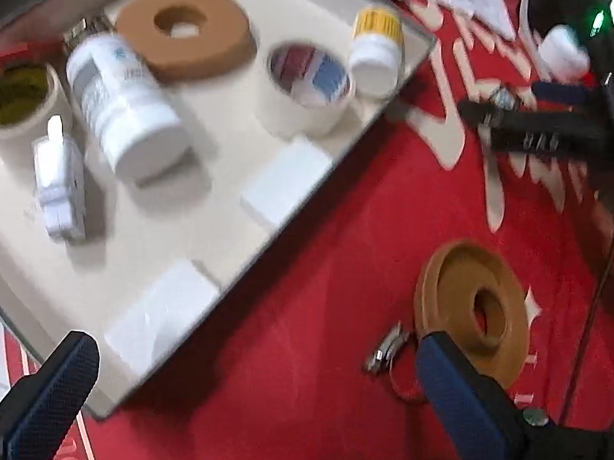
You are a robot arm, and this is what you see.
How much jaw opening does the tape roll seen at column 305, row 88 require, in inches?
1.8 in.
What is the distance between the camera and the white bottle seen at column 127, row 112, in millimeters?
148 mm.
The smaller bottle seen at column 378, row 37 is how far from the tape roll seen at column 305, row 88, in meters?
0.056 m.
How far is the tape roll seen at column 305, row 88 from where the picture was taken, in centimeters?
21.5 cm.
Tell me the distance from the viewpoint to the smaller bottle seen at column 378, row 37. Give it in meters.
0.202 m.
